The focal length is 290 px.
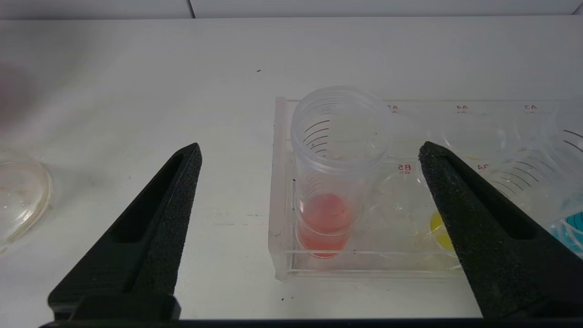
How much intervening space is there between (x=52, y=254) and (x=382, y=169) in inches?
9.44

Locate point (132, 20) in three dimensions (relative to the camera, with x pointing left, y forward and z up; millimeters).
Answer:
(171, 319, 155)

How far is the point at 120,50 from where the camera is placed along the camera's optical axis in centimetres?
29.6

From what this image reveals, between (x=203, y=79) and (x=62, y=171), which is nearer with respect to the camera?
(x=62, y=171)

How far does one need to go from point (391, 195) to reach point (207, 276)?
0.451ft

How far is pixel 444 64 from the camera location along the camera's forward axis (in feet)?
0.913

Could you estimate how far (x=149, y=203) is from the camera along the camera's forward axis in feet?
0.292

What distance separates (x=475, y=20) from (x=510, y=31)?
36 millimetres

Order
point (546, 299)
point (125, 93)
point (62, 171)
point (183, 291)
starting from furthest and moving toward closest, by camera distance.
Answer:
point (125, 93) > point (62, 171) > point (183, 291) > point (546, 299)

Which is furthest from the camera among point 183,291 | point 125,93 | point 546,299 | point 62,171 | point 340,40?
point 340,40

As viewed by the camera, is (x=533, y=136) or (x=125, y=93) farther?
(x=125, y=93)

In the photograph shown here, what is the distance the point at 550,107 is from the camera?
0.249 metres

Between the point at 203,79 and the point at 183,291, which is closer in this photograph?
the point at 183,291

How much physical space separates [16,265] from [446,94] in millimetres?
353

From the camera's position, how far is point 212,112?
10.03 inches

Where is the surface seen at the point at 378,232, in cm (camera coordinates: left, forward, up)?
(-6.0, 19.7, -4.8)

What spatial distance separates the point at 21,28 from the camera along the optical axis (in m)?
0.315

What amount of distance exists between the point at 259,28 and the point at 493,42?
23.8cm

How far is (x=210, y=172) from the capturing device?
0.226m

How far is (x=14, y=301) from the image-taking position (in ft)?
0.602

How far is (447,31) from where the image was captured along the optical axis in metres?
0.302

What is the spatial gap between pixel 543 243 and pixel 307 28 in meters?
0.288

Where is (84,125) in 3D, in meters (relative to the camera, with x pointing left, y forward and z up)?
(0.176, 0.250, 0.031)
